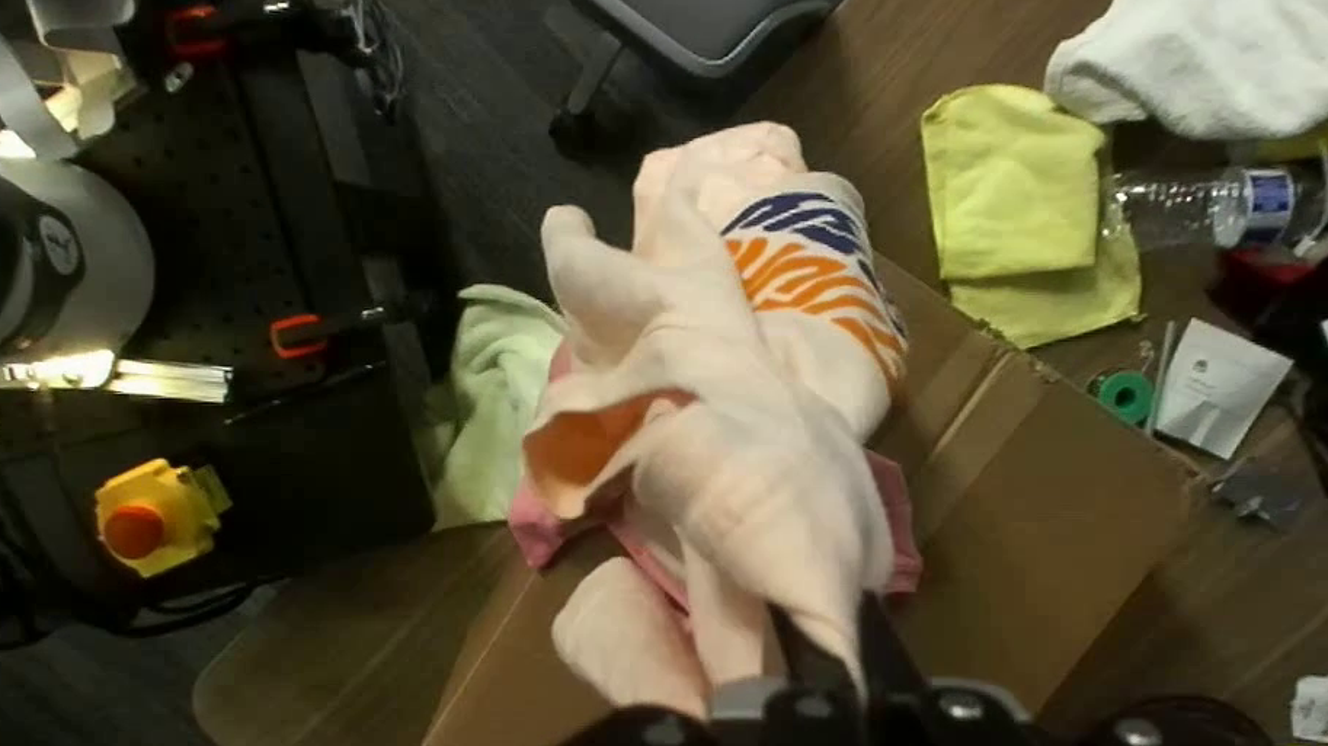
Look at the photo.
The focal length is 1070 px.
Guess the length of the yellow cloth at pixel x=1040, y=275. Use centimeters. Number only. 22.4
what's the real distance the cardboard box at pixel x=1053, y=498 to the yellow cloth at pixel x=1040, y=275
Use centimeters. Number only. 29.9
